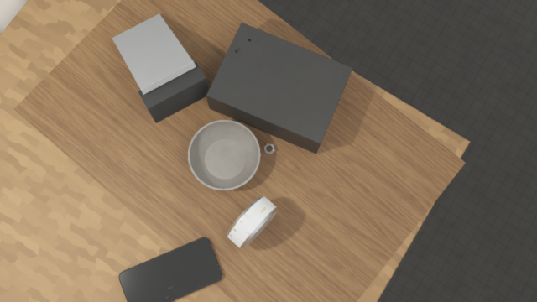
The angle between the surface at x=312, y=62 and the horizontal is 0 deg.
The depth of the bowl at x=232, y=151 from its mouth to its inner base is 3.2 centimetres.
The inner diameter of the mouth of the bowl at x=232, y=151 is 11.0 centimetres.
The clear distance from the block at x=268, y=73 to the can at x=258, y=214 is 10.7 centimetres.
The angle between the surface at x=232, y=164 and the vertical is 90 deg.
